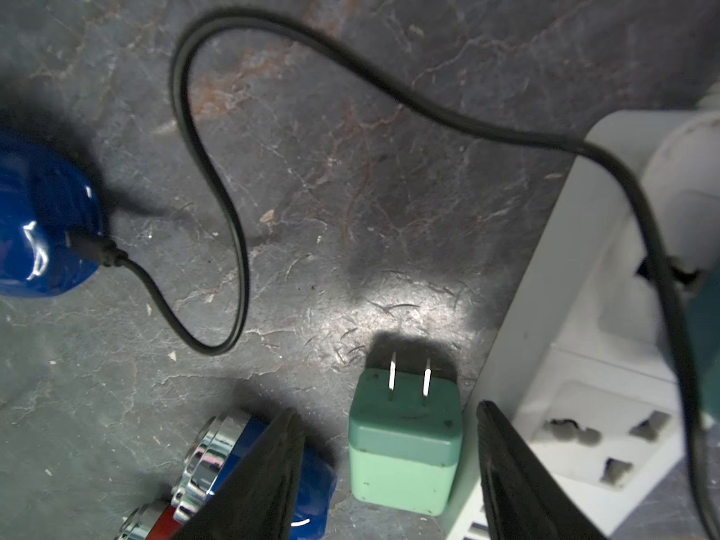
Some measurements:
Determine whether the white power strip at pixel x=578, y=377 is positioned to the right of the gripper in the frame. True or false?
True
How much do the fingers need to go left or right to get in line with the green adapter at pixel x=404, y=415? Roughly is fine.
Right by 6mm
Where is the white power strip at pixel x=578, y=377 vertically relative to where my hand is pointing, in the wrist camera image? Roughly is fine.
Up by 25mm
